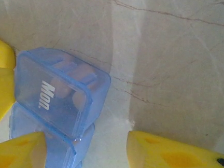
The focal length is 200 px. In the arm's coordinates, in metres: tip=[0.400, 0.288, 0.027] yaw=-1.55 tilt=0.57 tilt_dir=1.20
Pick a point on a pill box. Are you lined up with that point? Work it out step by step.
Pill box: at (60, 95)
Where the gripper would land: (87, 141)
Offset right in the image ≈ -0.007 m
Offset up in the image ≈ 0.024 m
Image right, in the arm's axes = (cos(yaw), sin(yaw)) = (cos(-1.55), sin(-1.55)) = (0.021, -1.000)
Image up, in the arm's axes = (-sin(yaw), cos(yaw)) = (1.000, 0.021)
Move = offset right · image right + offset up · image up = -0.007 · (0.021, -1.000) + 0.024 · (1.000, 0.021) = (0.024, 0.008) m
Goal = tip + move = (0.400, 0.288) + (0.024, 0.008) = (0.424, 0.296) m
Distance to move = √(0.024² + 0.008²) = 0.025 m
Lined up (within 0.02 m)? 0.025 ≥ 0.02, so no
